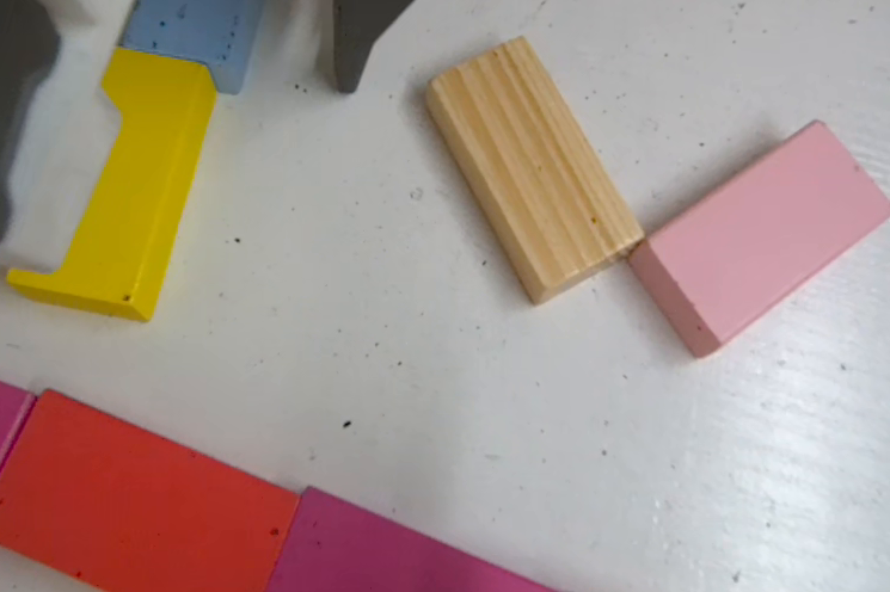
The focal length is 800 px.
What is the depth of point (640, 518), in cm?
18.3
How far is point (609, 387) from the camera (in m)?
0.193
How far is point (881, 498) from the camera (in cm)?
18.8
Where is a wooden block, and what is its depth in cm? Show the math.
Location: (551, 202)
Edges: (469, 61), (591, 273)
Size in the image = sqrt((591 - 469)**2 + (273 - 61)**2) = 245 px
Actual size ~ 5.9 cm
Depth = focal length * actual size / size in the image = 800 * 5.9 / 245 = 19.3 cm
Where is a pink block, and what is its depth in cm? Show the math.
Location: (798, 207)
Edges: (662, 309), (856, 164)
Size in the image = sqrt((856 - 662)**2 + (309 - 164)**2) = 242 px
Actual size ~ 6.0 cm
Depth = focal length * actual size / size in the image = 800 * 6.0 / 242 = 19.8 cm
